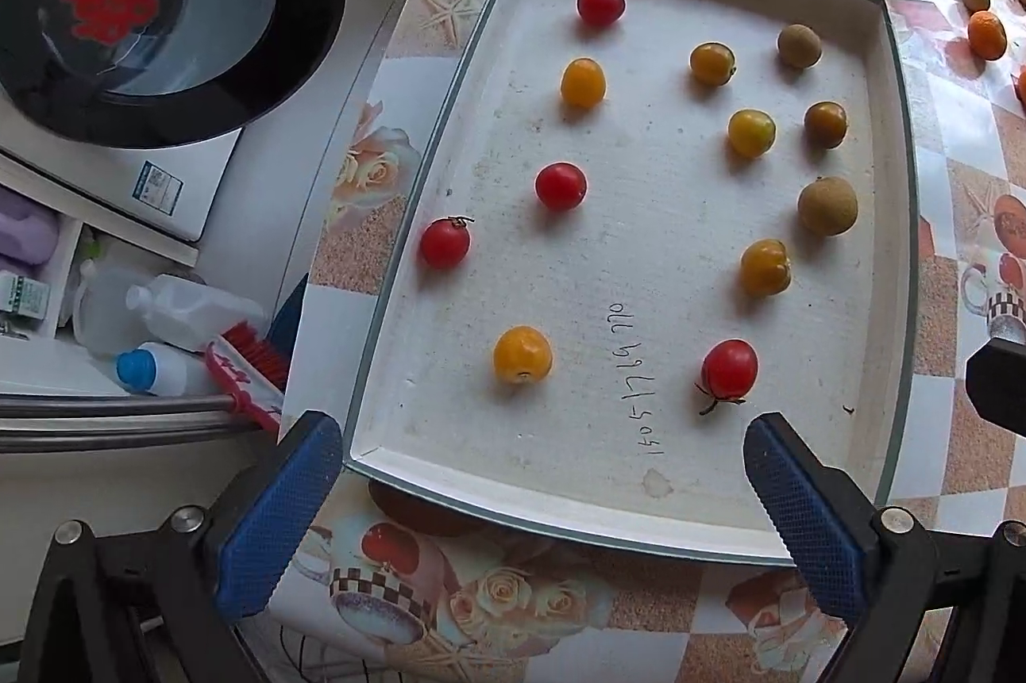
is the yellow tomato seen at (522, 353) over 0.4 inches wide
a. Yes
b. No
a
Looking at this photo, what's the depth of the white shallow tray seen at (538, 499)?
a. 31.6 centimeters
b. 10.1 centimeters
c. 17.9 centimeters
c
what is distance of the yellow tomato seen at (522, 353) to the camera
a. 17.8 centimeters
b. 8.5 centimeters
a
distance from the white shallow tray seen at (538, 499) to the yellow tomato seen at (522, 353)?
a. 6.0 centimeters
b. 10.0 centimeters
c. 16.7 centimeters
a
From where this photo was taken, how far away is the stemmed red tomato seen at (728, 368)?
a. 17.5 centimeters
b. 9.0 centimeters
a
